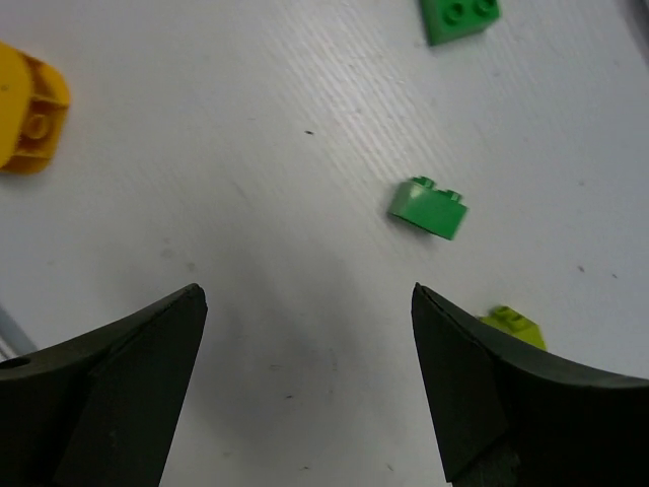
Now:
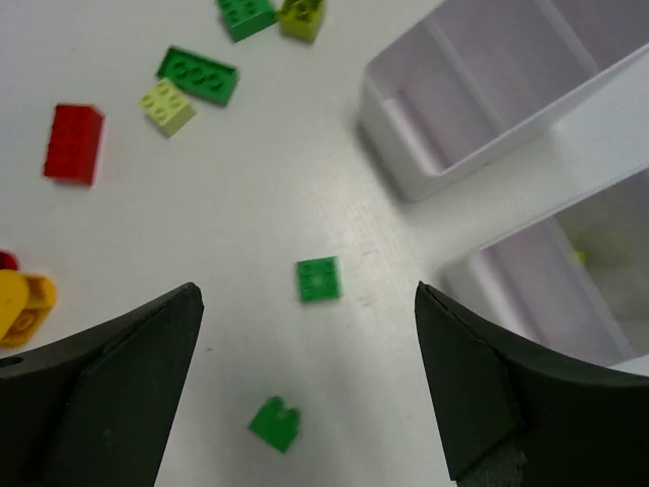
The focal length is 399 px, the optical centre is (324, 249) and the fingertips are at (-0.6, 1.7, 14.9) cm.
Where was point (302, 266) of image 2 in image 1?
out of view
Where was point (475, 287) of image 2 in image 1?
out of view
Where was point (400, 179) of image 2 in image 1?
out of view
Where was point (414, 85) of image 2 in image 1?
out of view
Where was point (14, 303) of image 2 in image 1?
[11, 92]
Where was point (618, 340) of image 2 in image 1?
out of view
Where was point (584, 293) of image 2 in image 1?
out of view
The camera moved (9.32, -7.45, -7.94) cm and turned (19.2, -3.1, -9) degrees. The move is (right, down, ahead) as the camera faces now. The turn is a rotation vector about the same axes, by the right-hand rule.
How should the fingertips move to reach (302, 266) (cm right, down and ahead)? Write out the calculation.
Same point in image 1: out of view, so can't triangulate
Depth by eye ≈ 30.0 cm
Right of the camera = (x − centre x) × depth / focal length = (302 − 324) × 30.0 / 399 = -1.7 cm
Down from the camera = (y − centre y) × depth / focal length = (266 − 249) × 30.0 / 399 = 1.3 cm
Offset = (right, down, depth) − fingertips = (-1.7, 1.3, 30.0) − (-0.6, 1.7, 14.9) = (-1.1, -0.4, 15.1) cm
Is that point where the fingertips would close? no
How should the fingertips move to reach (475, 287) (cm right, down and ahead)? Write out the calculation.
Same point in image 1: out of view, so can't triangulate
Depth by eye ≈ 26.0 cm
Right of the camera = (x − centre x) × depth / focal length = (475 − 324) × 26.0 / 399 = 9.8 cm
Down from the camera = (y − centre y) × depth / focal length = (287 − 249) × 26.0 / 399 = 2.5 cm
Offset = (right, down, depth) − fingertips = (9.8, 2.5, 26.0) − (-0.6, 1.7, 14.9) = (10.4, 0.8, 11.1) cm
Is that point where the fingertips would close? no
